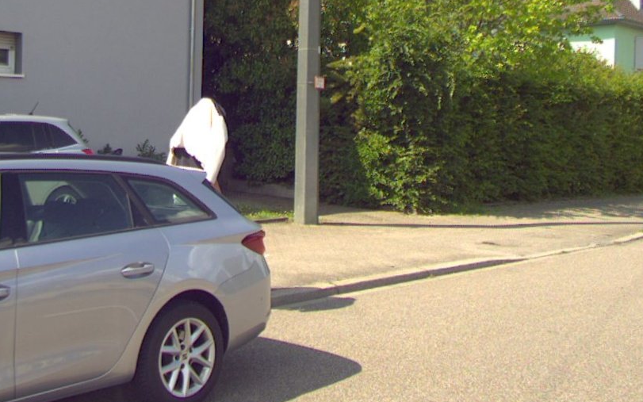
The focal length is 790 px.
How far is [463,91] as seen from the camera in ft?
57.2

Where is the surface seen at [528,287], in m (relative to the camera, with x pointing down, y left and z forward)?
(0.89, -2.17, 9.25)

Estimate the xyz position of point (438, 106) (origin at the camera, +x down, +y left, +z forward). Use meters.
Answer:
(-1.93, -2.39, 17.34)

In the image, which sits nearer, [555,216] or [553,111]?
[555,216]

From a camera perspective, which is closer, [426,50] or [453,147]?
[426,50]

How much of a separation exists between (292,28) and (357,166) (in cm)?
319

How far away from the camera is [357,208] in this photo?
17.2 meters

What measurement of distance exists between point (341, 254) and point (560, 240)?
4945mm

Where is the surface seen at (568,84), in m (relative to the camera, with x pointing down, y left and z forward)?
(-2.87, -6.08, 21.32)

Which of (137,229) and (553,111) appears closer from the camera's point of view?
(137,229)

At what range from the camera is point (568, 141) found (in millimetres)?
21622

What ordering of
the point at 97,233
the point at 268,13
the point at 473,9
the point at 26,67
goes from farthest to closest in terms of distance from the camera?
the point at 473,9
the point at 268,13
the point at 26,67
the point at 97,233

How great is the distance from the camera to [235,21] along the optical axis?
60.8 ft

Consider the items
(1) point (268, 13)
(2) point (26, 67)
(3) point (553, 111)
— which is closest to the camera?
(2) point (26, 67)

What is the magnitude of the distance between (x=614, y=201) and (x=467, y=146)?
223 inches

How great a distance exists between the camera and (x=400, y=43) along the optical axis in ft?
52.5

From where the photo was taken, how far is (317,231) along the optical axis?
12.5 meters

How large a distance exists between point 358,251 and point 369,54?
704 centimetres

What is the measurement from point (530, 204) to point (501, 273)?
31.0ft

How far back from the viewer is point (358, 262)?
993 cm

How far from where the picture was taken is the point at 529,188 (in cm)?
2026

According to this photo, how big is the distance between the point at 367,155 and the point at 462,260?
6.90 metres

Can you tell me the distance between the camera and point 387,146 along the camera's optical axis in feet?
56.1
